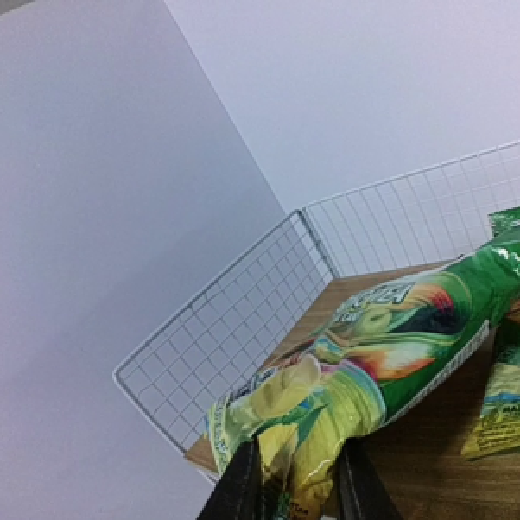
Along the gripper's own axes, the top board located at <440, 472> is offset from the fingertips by 0.053 m to the right, 0.034 m down and 0.011 m forward.
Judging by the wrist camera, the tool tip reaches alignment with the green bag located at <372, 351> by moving up.
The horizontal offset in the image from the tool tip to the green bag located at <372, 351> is 0.021 m to the right.
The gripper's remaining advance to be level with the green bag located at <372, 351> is 0.019 m.
